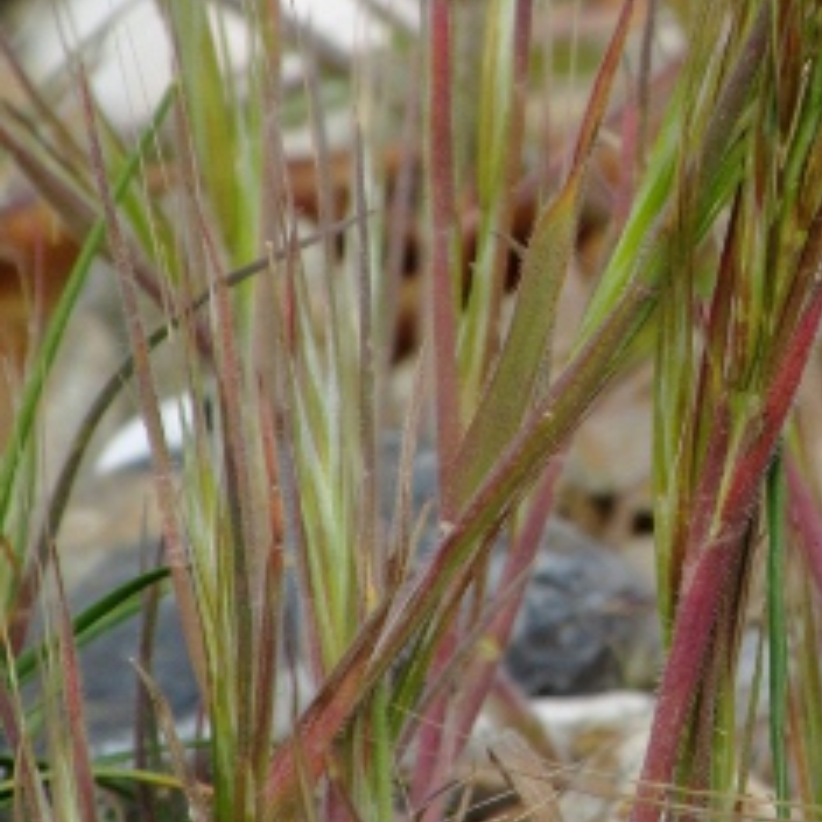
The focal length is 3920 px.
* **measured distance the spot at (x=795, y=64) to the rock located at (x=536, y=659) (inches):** 4.4
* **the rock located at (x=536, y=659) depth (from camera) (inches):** 12.3
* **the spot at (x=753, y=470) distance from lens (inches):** 8.5
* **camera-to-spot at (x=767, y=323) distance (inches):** 8.5
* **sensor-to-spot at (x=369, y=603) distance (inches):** 8.8
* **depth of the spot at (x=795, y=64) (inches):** 8.4
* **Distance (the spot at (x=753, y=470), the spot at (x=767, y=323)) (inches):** 0.3
